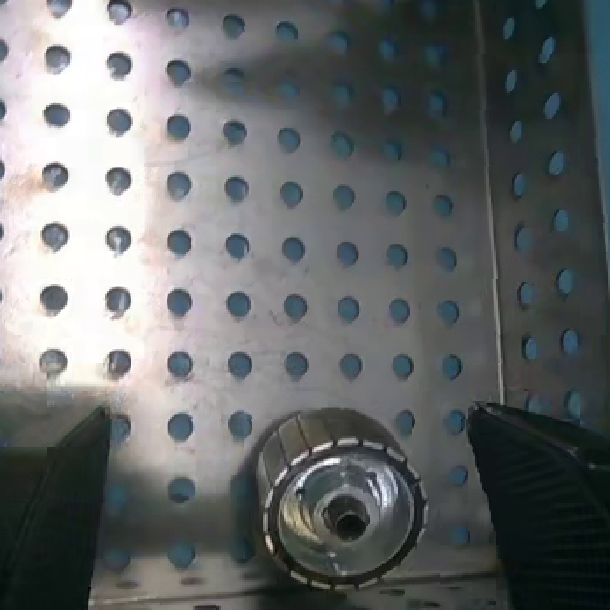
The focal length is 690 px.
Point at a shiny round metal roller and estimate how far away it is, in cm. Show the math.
Pixel: (342, 498)
Opposite edges: (334, 408), (350, 586)
Size in pixels = √((350 - 334)² + (586 - 408)²) = 179 px
Physical size ≈ 4.2 cm
Depth = focal length · physical size / size in pixels = 690 · 4.2 / 179 = 16.2 cm
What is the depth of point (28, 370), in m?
0.161
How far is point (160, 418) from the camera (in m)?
0.168
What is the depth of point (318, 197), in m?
0.185
